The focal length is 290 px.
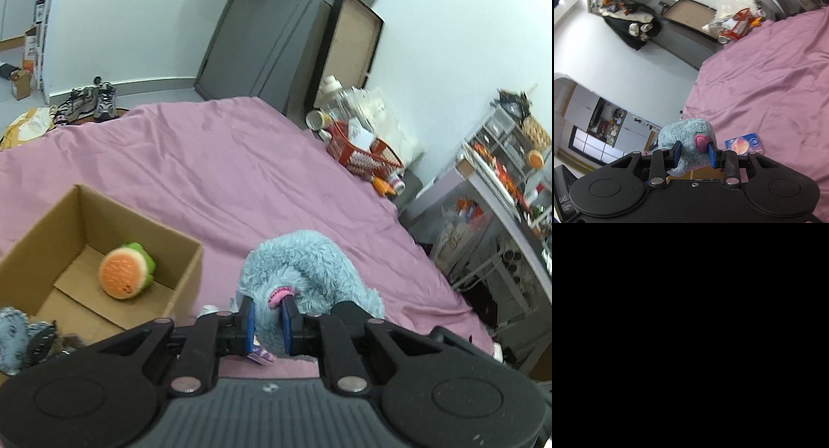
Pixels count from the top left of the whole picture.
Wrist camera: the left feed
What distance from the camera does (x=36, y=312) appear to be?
0.658ft

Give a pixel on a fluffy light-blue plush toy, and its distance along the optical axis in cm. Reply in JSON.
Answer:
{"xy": [303, 269], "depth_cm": 14.3}

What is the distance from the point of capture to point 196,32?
123.3 centimetres

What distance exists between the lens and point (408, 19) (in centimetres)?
74.9

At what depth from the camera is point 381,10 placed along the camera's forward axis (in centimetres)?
79.5

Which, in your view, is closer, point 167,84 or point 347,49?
point 347,49

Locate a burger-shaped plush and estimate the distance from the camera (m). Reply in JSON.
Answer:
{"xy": [124, 273], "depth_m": 0.237}

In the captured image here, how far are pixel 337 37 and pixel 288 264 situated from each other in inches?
31.91

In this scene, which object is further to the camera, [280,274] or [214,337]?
[280,274]

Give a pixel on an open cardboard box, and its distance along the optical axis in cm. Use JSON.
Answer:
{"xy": [136, 216], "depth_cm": 23.5}

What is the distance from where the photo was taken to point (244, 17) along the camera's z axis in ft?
3.83

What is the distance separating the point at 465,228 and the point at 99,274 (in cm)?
93.3

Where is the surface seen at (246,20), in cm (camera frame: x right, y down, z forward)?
(-14.2, -104.6, 116.9)

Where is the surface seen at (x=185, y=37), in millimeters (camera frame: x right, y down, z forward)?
(-471, -999, 1215)

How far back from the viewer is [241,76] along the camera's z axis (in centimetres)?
132.3

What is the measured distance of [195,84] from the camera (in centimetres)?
152.3

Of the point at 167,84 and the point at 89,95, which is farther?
the point at 167,84

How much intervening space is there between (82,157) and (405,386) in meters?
0.45

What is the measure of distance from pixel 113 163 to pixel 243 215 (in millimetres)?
214

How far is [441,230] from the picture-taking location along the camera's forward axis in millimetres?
854

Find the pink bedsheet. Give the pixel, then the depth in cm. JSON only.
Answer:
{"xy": [215, 178], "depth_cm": 43.8}

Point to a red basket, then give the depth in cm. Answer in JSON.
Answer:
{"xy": [363, 155], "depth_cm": 65.2}

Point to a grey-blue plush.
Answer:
(8, 334)
